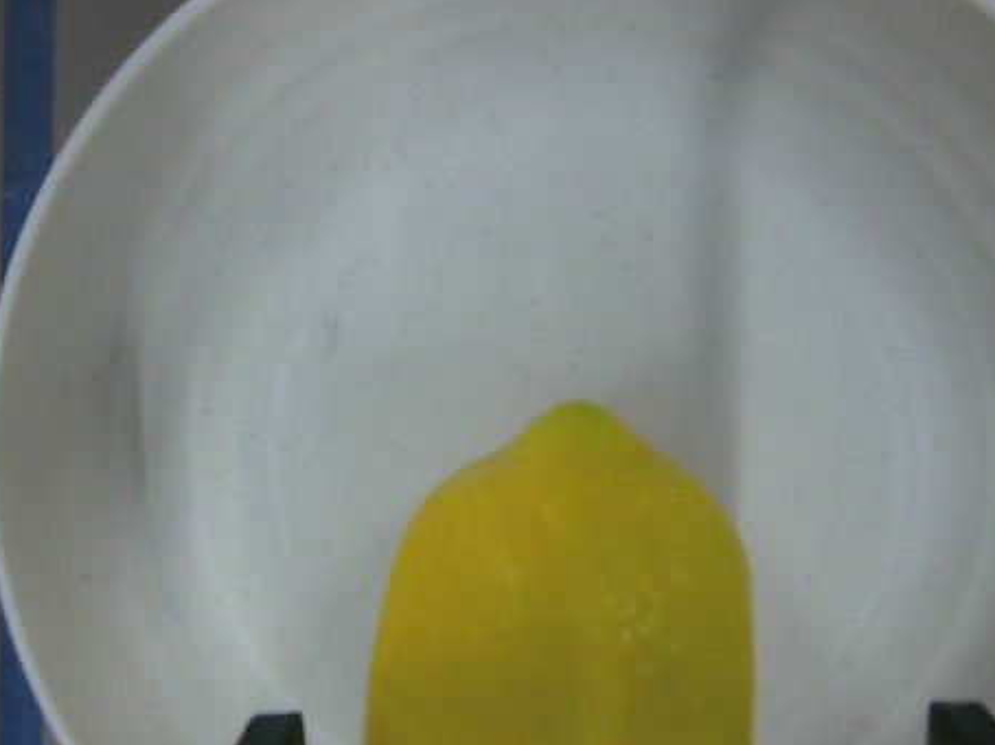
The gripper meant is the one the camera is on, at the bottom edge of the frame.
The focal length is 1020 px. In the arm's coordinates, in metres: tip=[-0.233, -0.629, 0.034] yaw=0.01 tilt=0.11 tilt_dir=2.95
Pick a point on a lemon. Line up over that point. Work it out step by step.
Lemon: pixel (566, 647)
Going straight down, the gripper lands at: (609, 730)
Gap right in the picture ≈ -0.005 m
Gap up in the picture ≈ 0.023 m
Picture right, in the arm's axes = (cos(yaw), sin(yaw)) = (cos(0.01), sin(0.01)) = (1.000, 0.010)
Picture up, in the arm's axes = (-sin(yaw), cos(yaw)) = (-0.010, 1.000)
Move = gap right × picture right + gap up × picture up = -0.005 × (1.000, 0.010) + 0.023 × (-0.010, 1.000) = (-0.005, 0.023) m
Target = tip + move = (-0.233, -0.629) + (-0.005, 0.023) = (-0.238, -0.606) m
Distance to move = √((-0.005)² + 0.023²) = 0.024 m
Lined up before the move (within 0.02 m)? 0.024 ≥ 0.02, so no
